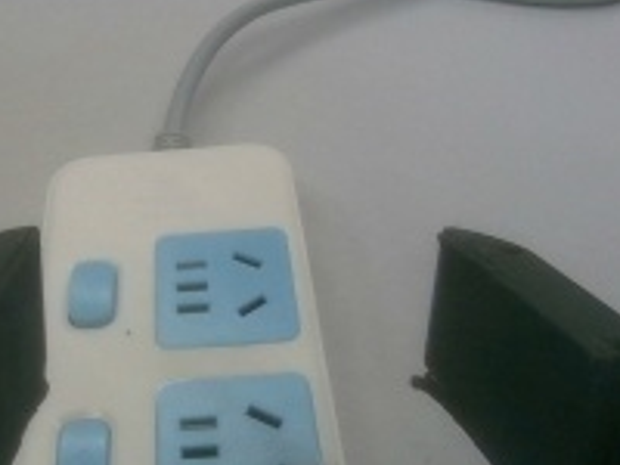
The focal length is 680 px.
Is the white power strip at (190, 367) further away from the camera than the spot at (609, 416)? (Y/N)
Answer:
Y.
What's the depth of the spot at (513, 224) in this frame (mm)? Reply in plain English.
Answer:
The spot at (513, 224) is at a depth of 223 mm.
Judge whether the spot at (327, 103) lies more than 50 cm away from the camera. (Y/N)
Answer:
N.
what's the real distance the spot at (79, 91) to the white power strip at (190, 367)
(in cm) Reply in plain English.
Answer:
Between the spot at (79, 91) and the white power strip at (190, 367), the distance is 14.3 cm.
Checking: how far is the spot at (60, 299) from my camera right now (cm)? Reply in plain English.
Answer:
From the lens, the spot at (60, 299) is about 16.0 cm away.
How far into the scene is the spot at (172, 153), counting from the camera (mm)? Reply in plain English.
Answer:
The distance from the camera to the spot at (172, 153) is 195 mm.
